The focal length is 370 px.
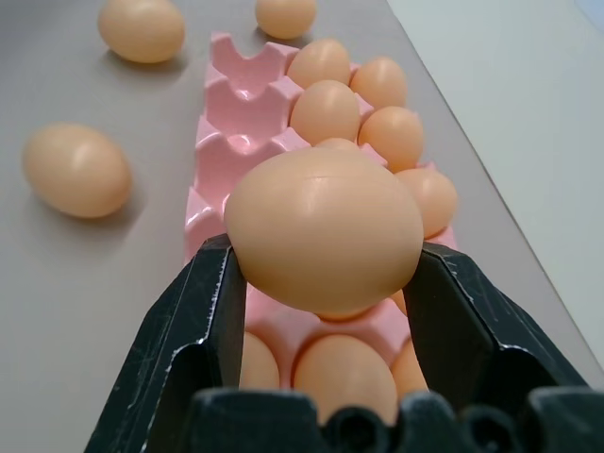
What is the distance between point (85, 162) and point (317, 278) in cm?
13.0

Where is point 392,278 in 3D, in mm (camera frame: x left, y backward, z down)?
(-22, -85, 12)

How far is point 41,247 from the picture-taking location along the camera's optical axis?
0.166m

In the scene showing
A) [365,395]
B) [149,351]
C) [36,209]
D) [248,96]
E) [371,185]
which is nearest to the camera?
[149,351]

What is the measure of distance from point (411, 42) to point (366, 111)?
0.192 metres

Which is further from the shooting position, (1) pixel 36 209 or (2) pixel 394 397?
(1) pixel 36 209

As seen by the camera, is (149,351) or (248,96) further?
(248,96)

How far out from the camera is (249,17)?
313 millimetres

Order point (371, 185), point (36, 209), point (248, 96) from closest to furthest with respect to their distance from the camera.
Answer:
point (371, 185), point (36, 209), point (248, 96)

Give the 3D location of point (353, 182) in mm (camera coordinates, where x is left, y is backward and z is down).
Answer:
(-13, -85, -10)

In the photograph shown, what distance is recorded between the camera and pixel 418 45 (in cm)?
37.4

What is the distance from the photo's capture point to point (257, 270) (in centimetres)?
8.5

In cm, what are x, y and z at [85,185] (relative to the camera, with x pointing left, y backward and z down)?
(9.0, -15.7, -1.7)

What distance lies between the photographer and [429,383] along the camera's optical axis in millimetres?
80

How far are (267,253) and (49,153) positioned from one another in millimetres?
131

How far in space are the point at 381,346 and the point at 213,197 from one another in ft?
0.352

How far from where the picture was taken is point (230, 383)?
70mm

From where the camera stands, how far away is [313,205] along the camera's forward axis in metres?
0.081

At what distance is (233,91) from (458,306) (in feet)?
0.632

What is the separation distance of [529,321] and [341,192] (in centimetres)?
4.3

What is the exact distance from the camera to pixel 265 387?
4.96 inches

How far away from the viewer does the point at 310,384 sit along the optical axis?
14.0 cm

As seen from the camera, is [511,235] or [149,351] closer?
[149,351]
